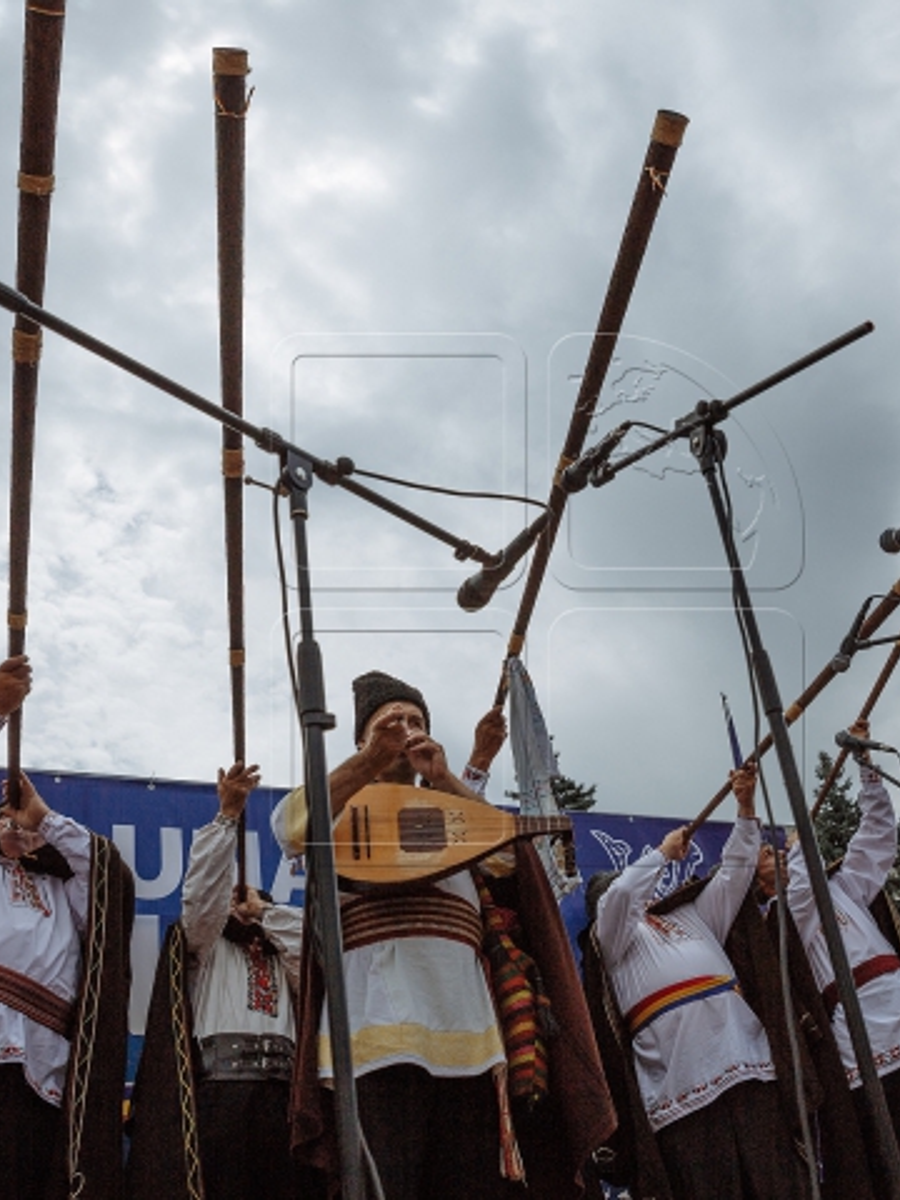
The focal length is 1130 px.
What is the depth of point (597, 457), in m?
3.54
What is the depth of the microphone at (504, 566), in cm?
352.7
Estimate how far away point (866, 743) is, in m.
4.20
